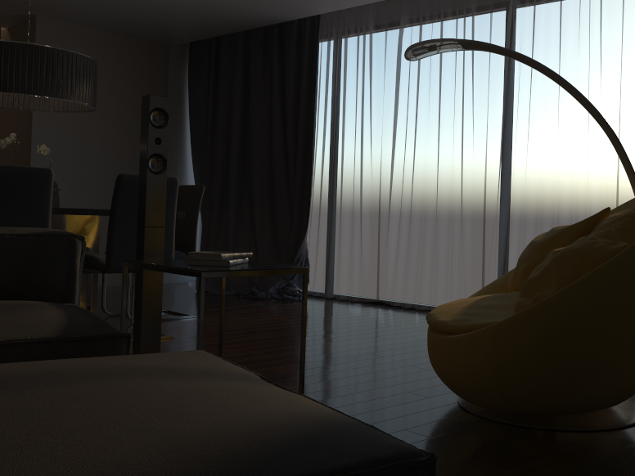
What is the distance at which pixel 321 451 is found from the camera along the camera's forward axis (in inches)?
44.8

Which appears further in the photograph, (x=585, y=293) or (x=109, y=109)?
(x=109, y=109)

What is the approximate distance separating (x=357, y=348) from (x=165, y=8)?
3714mm

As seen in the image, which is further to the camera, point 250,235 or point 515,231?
point 250,235

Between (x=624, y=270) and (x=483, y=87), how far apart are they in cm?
360

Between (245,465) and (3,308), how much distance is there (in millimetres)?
1604

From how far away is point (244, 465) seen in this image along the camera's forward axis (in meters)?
1.08

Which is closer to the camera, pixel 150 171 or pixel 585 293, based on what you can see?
pixel 585 293

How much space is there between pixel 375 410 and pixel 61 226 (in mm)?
2909

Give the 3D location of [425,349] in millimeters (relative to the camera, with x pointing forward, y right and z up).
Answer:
(4203, 633, -656)

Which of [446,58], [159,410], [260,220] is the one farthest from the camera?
[260,220]

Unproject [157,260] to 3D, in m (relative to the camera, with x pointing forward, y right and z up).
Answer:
(3.00, -0.62, -0.09)

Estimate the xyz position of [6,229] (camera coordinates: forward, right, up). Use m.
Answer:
(3.00, -1.17, 0.04)

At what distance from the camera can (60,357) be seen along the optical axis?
2.22 metres

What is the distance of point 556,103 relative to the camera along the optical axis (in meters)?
5.11

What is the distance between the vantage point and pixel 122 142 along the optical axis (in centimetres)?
757

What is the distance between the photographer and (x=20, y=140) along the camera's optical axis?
7.22 metres

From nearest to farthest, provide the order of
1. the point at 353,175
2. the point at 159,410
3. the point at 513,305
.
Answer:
the point at 159,410 < the point at 513,305 < the point at 353,175

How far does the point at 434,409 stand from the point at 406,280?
3210mm

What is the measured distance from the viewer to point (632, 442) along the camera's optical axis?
2411 mm

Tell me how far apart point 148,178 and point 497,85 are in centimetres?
314

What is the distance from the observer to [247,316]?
18.1 feet

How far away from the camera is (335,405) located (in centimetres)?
296
